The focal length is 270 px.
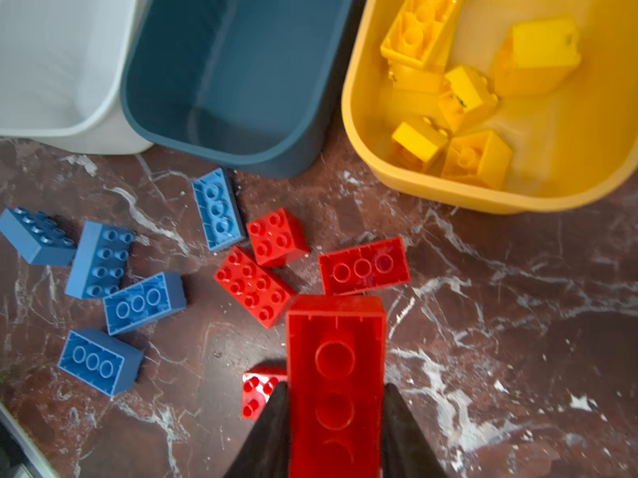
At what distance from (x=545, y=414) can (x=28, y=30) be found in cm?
55.4

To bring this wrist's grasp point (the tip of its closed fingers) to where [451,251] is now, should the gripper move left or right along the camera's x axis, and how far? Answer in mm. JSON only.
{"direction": "right", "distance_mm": 100}

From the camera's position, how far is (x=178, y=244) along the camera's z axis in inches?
10.41

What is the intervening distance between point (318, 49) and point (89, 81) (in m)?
0.267

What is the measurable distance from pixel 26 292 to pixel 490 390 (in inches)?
17.74

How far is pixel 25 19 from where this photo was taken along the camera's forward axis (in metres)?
0.284

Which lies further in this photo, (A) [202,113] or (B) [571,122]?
(A) [202,113]

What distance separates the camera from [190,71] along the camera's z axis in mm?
263

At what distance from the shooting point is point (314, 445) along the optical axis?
3.41 inches

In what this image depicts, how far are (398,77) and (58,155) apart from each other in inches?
14.63

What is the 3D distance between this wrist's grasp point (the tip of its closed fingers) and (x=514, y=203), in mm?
131

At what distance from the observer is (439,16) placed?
178 mm

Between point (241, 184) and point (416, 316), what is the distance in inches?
7.41

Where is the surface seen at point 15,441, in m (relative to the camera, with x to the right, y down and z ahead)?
(-0.296, 0.186, 0.276)

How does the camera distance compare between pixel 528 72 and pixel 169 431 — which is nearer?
pixel 528 72

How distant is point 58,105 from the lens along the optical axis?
1.014 feet

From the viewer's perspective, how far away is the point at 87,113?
1.022 feet

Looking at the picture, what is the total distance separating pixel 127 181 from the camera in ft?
0.947

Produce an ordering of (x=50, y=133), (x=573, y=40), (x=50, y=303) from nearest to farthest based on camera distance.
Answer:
(x=573, y=40), (x=50, y=133), (x=50, y=303)

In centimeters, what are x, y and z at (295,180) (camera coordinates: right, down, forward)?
(-2.1, -4.9, 24.4)

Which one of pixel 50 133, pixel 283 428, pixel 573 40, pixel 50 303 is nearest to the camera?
pixel 283 428

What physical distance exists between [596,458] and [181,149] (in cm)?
34.1

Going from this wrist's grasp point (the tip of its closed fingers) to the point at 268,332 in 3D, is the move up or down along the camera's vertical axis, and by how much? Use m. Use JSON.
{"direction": "down", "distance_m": 0.024}

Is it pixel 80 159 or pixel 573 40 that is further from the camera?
pixel 80 159

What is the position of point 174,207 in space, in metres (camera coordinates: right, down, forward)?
(-0.140, -0.028, 0.271)

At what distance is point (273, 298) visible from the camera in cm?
21.2

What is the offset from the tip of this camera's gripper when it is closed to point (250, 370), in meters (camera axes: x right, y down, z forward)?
(-0.059, 0.048, 0.127)
